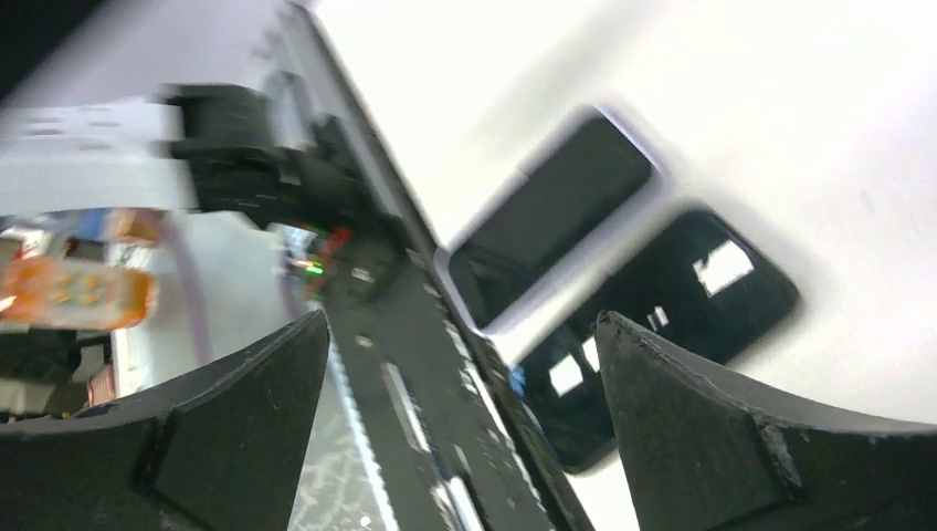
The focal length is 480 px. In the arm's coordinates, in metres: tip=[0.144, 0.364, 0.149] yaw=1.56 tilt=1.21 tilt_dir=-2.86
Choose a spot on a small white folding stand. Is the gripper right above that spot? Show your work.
Small white folding stand: at (86, 159)
Spot straight below the gripper: (622, 343)
Error right in the image: about -0.247 m
Error up in the image: about 0.107 m
Image right, in the arm's axes = (cos(yaw), sin(yaw)) = (cos(1.56), sin(1.56)) = (0.011, 1.000)
Image up, in the arm's axes = (-sin(yaw), cos(yaw)) = (-1.000, 0.011)
Move = error right * image right + error up * image up = -0.247 * (0.011, 1.000) + 0.107 * (-1.000, 0.011) = (-0.110, -0.246) m
New position = tip + move = (0.144, 0.364) + (-0.110, -0.246) = (0.034, 0.118) m
Length of the move = sqrt((-0.110)^2 + (-0.246)^2) = 0.269 m
Lined up (within 0.02 m)? 0.269 >= 0.02, so no
